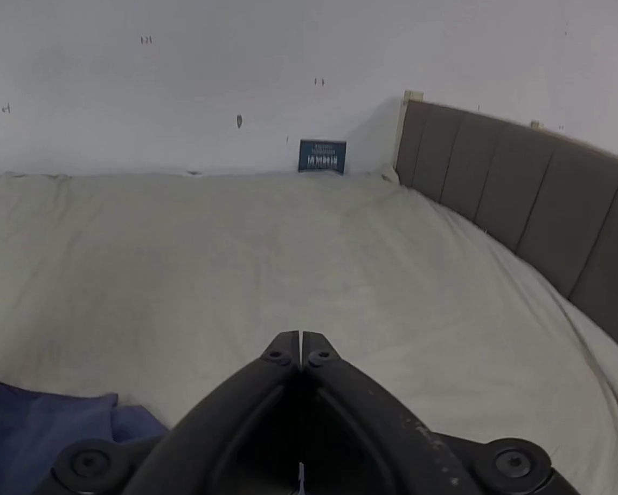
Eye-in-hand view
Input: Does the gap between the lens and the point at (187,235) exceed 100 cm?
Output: No
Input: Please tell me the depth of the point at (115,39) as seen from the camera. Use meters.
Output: 0.710 m
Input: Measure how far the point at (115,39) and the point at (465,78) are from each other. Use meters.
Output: 1.355 m
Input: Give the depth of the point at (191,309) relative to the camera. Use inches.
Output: 16.8 in
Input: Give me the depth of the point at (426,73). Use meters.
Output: 1.000 m
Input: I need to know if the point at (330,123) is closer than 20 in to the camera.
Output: No
